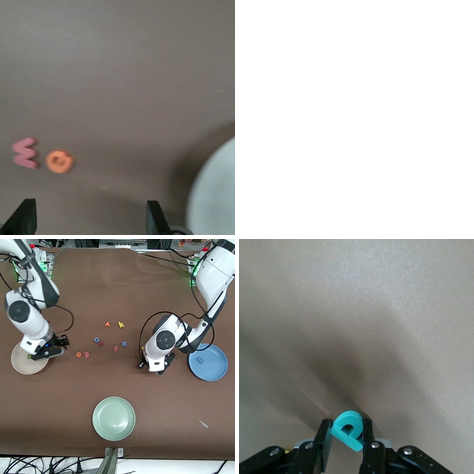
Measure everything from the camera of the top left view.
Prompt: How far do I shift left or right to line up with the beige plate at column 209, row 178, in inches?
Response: 4.5 inches right

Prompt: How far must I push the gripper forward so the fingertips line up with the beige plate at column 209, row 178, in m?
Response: 0.072 metres

